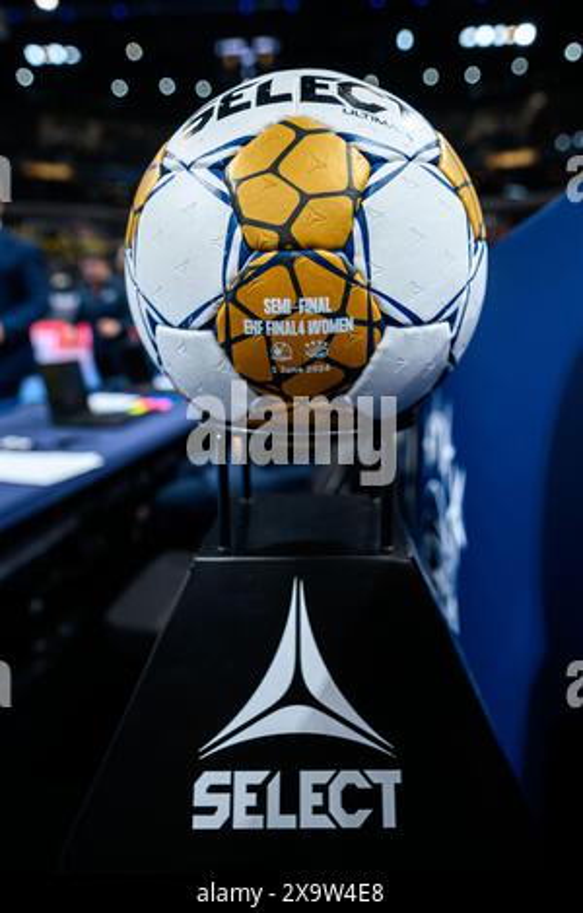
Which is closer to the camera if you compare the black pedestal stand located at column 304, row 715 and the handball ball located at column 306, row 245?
handball ball
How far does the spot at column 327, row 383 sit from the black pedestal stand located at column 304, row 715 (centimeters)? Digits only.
19.2
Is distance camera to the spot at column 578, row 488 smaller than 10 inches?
no
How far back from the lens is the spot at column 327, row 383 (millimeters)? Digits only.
446
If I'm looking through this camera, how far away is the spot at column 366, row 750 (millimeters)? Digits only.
493
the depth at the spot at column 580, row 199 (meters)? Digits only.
0.569
